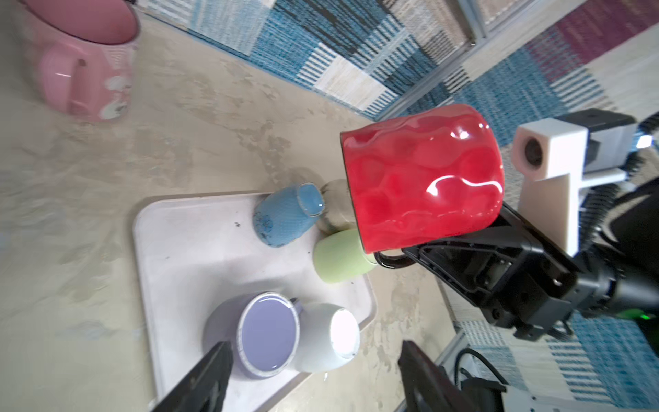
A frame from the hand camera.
Operator: The pink mug at (x=81, y=53) is the destination. Which way should the glossy red ceramic mug at (x=424, y=165) be pushed: left or right?
Robot: left
Operator: vertically in the picture, does the glossy red ceramic mug at (x=424, y=165) go down or up to reach the pink mug at (x=81, y=53)?
Robot: up
Operator: to bring the pink mug at (x=81, y=53) to the glossy red ceramic mug at (x=424, y=165), closer to camera or farther from camera?
Robot: closer
